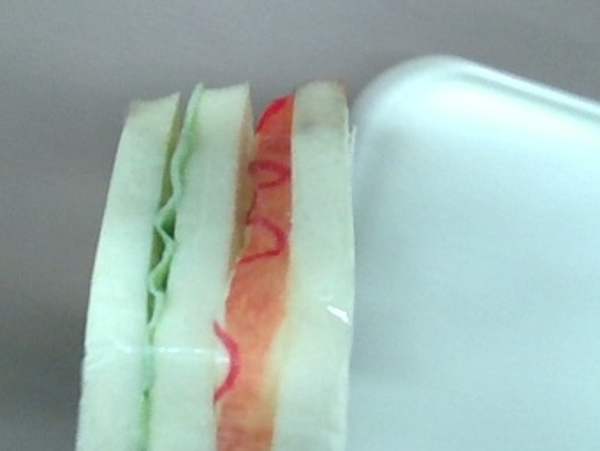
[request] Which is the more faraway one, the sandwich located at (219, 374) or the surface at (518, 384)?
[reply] The surface at (518, 384).
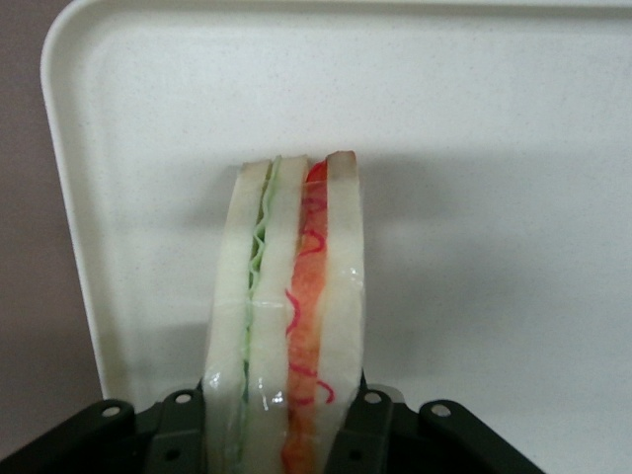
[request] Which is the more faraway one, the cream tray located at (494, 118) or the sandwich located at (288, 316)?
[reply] The cream tray.
